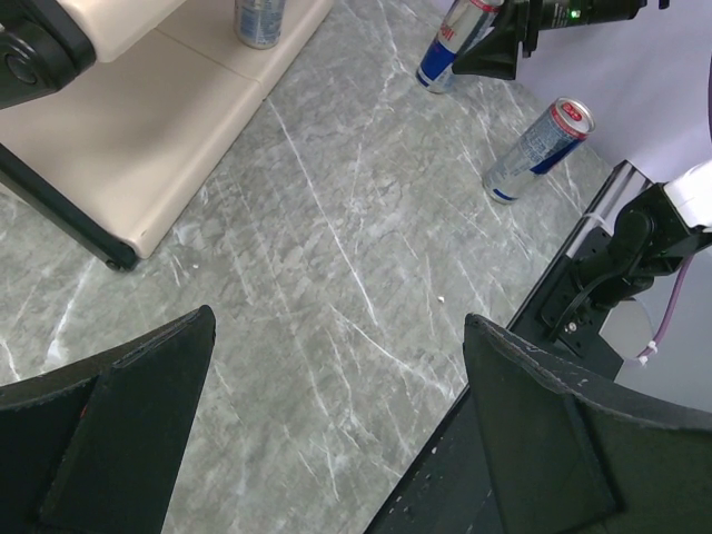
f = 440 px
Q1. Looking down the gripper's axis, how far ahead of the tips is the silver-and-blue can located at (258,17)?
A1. 41.8 cm

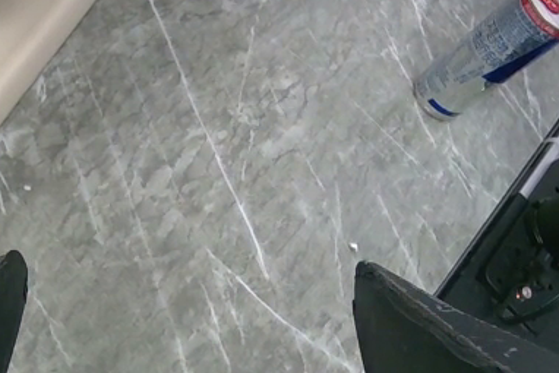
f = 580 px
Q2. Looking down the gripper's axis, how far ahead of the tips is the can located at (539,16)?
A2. 29.9 cm

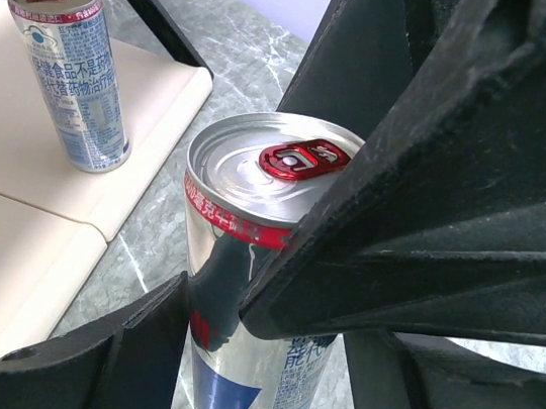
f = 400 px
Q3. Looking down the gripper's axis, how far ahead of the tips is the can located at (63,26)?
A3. 16.4 cm

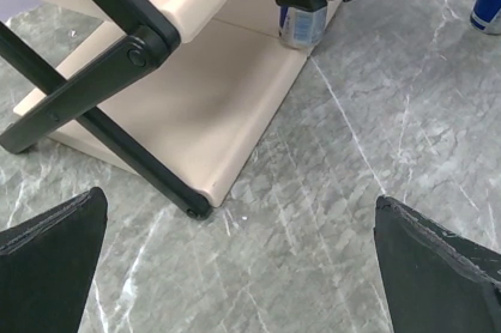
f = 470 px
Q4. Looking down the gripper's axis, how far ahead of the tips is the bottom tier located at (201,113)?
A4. 26.2 cm

